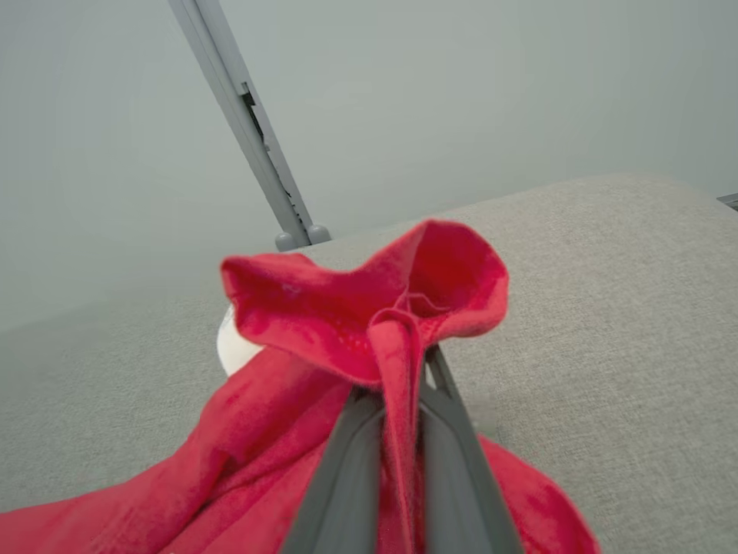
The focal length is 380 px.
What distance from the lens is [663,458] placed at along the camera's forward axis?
16.0 cm

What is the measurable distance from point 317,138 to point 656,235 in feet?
1.79

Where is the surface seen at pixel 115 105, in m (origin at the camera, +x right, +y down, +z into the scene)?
(-0.408, -0.275, 0.652)

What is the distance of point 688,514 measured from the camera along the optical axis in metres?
0.14

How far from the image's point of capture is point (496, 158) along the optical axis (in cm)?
70.5

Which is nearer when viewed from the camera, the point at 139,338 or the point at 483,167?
the point at 139,338

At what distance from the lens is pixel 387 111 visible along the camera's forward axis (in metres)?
0.66

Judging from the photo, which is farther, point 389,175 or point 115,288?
point 115,288

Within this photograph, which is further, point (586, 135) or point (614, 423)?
point (586, 135)

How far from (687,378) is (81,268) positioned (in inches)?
39.72

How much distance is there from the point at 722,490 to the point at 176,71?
777mm

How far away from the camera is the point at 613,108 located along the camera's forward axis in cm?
65.6

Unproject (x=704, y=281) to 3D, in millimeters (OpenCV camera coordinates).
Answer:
(228, 2, 238)

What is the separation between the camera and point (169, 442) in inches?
9.62

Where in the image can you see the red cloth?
(366, 308)

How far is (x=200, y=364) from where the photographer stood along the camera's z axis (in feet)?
0.99

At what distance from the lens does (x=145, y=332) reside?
370 mm

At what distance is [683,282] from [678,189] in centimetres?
16.5
